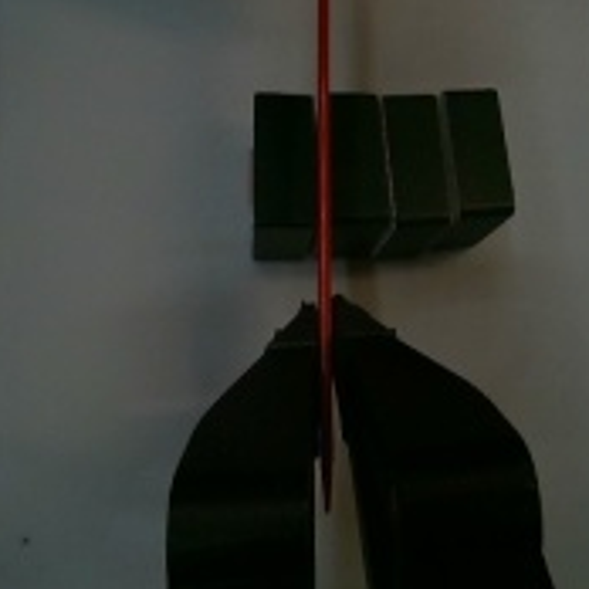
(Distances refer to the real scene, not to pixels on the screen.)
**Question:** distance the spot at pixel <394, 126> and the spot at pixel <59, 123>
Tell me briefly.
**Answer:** Straight line: 13.2 cm.

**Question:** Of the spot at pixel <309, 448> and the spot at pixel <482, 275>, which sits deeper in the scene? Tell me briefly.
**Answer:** the spot at pixel <482, 275>

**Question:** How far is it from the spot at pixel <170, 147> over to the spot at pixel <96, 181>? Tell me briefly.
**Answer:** Around 3.0 cm, point to point.

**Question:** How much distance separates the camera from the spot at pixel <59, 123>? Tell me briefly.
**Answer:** 20.5 cm or so.

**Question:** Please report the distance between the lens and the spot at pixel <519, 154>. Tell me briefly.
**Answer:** 21.0 cm, roughly.

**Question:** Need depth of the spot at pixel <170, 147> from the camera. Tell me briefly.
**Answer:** 20.5 cm.

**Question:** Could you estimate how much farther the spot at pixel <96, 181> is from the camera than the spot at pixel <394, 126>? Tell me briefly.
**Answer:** About 3.8 cm further away.

